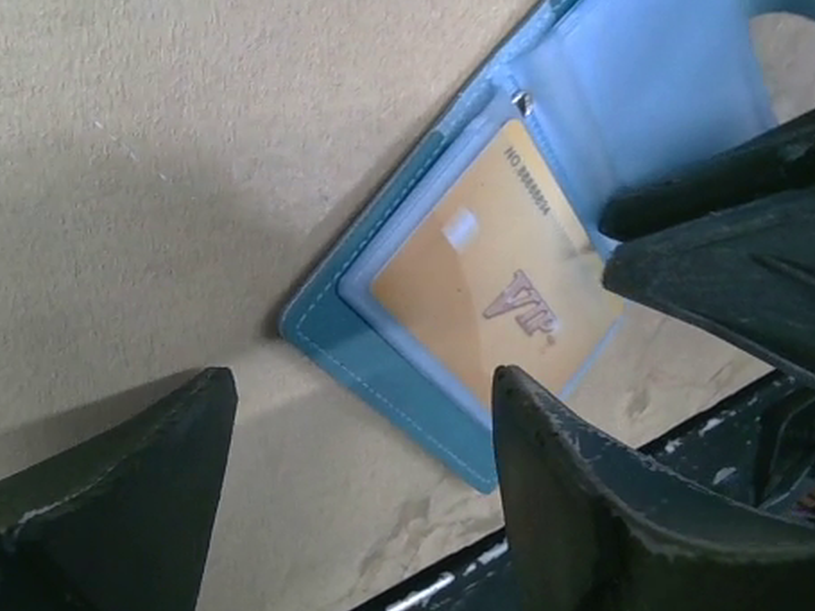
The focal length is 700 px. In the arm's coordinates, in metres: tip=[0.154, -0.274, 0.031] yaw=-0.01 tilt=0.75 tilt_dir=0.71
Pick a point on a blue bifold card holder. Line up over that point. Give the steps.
Blue bifold card holder: at (627, 79)
Going straight down, the gripper lands at: (321, 350)
Error right in the picture ≈ 0.096 m
Error up in the picture ≈ 0.056 m
Picture right, in the arm's axes = (cos(yaw), sin(yaw)) = (cos(-0.01), sin(-0.01)) = (1.000, -0.010)
Picture up, in the arm's axes = (-sin(yaw), cos(yaw)) = (0.010, 1.000)
Move = error right · picture right + error up · picture up = 0.096 · (1.000, -0.010) + 0.056 · (0.010, 1.000) = (0.097, 0.055) m
Goal = tip + move = (0.154, -0.274) + (0.097, 0.055) = (0.251, -0.219) m
Distance to move = √(0.097² + 0.055²) = 0.112 m
Lined up already (within 0.02 m)? 0.112 ≥ 0.02, so no
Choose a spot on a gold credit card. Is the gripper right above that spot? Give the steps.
Gold credit card: at (491, 283)
Going straight down, the gripper lands at: (321, 350)
Error right in the picture ≈ 0.051 m
Error up in the picture ≈ 0.006 m
Picture right, in the arm's axes = (cos(yaw), sin(yaw)) = (cos(-0.01), sin(-0.01)) = (1.000, -0.010)
Picture up, in the arm's axes = (-sin(yaw), cos(yaw)) = (0.010, 1.000)
Move = error right · picture right + error up · picture up = 0.051 · (1.000, -0.010) + 0.006 · (0.010, 1.000) = (0.051, 0.005) m
Goal = tip + move = (0.154, -0.274) + (0.051, 0.005) = (0.205, -0.269) m
Distance to move = √(0.051² + 0.005²) = 0.051 m
Lined up (within 0.02 m)? 0.051 ≥ 0.02, so no
